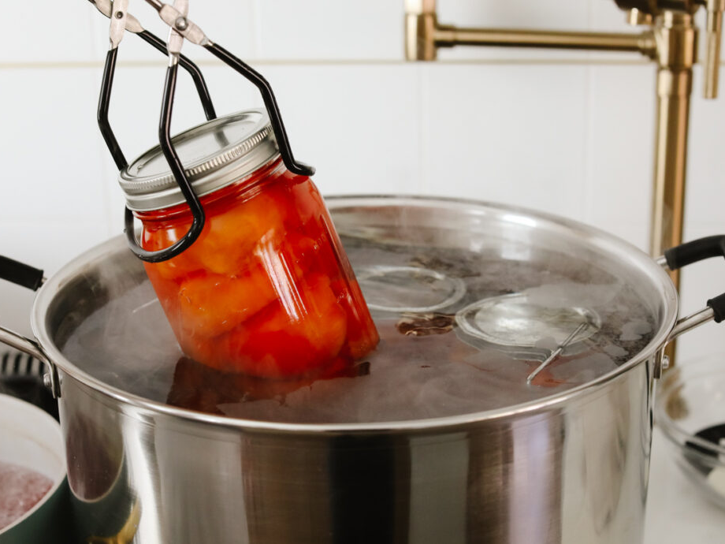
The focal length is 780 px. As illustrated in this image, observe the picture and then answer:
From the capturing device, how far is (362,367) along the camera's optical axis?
42cm

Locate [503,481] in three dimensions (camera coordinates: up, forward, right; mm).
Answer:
(-90, 336, 60)

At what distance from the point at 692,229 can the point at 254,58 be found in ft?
1.40

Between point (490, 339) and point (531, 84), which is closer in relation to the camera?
point (490, 339)

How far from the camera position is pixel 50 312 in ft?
1.48

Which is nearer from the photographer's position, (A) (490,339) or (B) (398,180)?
(A) (490,339)

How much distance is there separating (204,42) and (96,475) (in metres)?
0.22

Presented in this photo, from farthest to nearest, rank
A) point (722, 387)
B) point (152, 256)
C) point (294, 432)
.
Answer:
point (722, 387) → point (152, 256) → point (294, 432)

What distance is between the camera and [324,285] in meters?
0.41

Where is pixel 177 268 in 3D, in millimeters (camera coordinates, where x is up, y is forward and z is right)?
(2, 392, -93)

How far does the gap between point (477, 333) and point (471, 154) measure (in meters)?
0.30

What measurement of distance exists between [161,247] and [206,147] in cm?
7

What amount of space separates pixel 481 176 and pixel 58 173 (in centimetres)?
41

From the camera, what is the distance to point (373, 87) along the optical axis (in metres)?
0.71

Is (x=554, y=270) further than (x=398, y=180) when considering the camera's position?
No

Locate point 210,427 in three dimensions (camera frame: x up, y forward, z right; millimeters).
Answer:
(-63, 319, -62)

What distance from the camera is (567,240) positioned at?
562 millimetres

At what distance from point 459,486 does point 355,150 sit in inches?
17.8

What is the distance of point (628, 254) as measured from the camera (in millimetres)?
511

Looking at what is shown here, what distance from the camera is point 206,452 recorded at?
33 centimetres

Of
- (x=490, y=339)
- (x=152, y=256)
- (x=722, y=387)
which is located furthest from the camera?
(x=722, y=387)

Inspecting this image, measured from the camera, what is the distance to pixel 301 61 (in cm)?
70

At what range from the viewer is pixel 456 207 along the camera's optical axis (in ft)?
1.97
